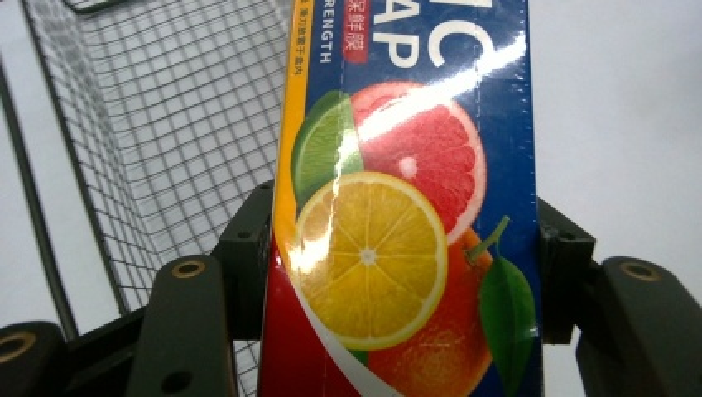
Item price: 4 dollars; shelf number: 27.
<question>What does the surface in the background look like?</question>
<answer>It is a plain, pale whitish-grey surface.</answer>
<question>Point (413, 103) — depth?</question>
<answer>0.078 metres</answer>
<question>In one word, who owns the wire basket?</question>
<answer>Unknown</answer>
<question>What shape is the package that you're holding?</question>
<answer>It is a long rectangular box.</answer>
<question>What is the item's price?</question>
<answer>4 dollars</answer>
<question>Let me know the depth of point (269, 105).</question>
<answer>0.275 metres</answer>
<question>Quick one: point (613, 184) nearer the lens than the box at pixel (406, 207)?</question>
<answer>no</answer>
